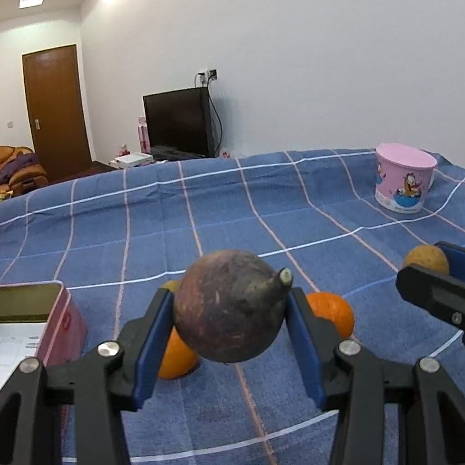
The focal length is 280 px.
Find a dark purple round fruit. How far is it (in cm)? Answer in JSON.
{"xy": [230, 298], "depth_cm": 9.7}
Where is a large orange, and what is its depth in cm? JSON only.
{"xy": [329, 306], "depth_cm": 17.7}
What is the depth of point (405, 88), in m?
0.802
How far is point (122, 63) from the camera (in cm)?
236.8
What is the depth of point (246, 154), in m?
1.595
